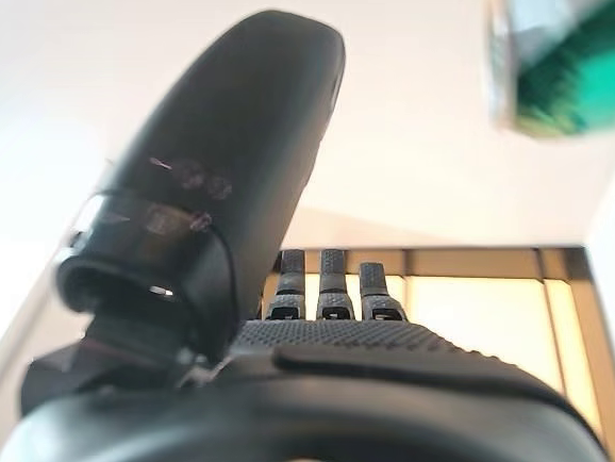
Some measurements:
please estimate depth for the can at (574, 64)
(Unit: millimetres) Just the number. 97
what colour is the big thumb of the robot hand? black
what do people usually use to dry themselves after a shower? a towel
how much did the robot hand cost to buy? the photo can't tell you its price.
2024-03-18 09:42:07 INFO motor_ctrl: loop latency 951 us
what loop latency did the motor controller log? 951 us
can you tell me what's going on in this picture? a black robot hand with textured fingers is seen up close over a pale surface, with a blurry green and white object in the top right corner.
